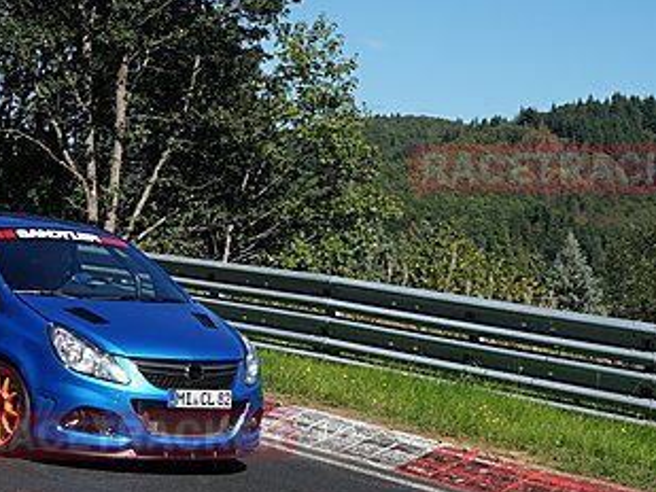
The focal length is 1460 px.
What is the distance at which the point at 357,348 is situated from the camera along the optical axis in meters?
15.2

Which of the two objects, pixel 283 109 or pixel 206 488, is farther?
pixel 283 109

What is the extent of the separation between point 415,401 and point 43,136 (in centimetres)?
3421

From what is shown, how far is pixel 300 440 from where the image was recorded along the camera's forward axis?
1185 cm

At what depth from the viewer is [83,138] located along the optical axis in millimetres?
44358

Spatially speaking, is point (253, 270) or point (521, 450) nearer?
point (521, 450)

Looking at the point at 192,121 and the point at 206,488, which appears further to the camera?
the point at 192,121

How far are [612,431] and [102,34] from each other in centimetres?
3111

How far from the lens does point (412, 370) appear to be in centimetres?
1465

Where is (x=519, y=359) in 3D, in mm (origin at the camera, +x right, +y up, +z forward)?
(1738, -1040, 13714)

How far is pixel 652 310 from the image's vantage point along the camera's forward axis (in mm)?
62561

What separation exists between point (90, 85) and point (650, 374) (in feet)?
105

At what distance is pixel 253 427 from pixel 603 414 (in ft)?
13.0

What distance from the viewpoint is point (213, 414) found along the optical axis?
9790mm

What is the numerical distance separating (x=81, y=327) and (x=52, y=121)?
3455 centimetres

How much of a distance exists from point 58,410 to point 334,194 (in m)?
38.3

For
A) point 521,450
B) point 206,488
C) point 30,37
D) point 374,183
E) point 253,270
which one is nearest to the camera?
point 206,488

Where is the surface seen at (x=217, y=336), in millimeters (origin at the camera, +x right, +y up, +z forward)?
(-772, -630, 10205)

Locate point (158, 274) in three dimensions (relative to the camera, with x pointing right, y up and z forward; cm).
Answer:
(-132, -22, 1130)

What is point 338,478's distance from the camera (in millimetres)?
10332

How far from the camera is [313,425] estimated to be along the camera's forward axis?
40.2 feet

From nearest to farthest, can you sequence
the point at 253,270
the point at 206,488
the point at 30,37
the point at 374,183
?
1. the point at 206,488
2. the point at 253,270
3. the point at 30,37
4. the point at 374,183

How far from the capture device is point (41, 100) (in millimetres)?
43221
